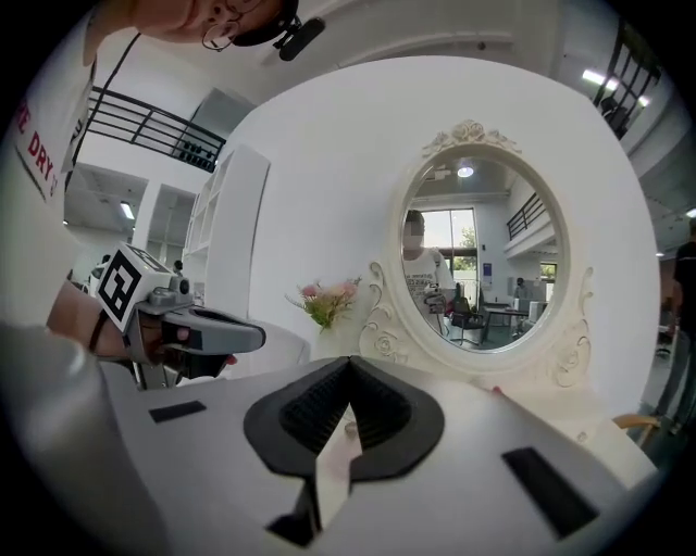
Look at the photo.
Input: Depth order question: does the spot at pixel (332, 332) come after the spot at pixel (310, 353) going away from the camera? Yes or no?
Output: no
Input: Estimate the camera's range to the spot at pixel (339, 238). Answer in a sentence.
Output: The spot at pixel (339, 238) sits 558 millimeters from the camera.
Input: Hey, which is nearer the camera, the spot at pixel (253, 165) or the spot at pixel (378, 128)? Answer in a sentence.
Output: Comparing how far the spot at pixel (253, 165) and the spot at pixel (378, 128) are from the camera, the nearer is the spot at pixel (378, 128).
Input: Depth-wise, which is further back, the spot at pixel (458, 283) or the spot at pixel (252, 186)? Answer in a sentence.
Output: Comparing the spot at pixel (458, 283) with the spot at pixel (252, 186), the object at greater depth is the spot at pixel (252, 186).
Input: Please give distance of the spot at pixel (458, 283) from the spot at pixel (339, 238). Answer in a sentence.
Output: Measured point to point, the spot at pixel (458, 283) and the spot at pixel (339, 238) are 392 millimeters apart.
